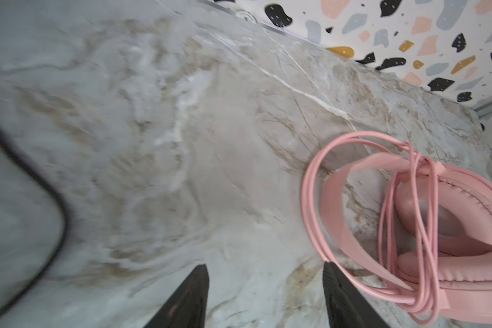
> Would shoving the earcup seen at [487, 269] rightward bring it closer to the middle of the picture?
No
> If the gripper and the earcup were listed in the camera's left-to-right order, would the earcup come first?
No
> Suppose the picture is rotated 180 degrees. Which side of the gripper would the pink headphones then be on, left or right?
Left
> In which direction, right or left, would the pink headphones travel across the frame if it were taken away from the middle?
Right
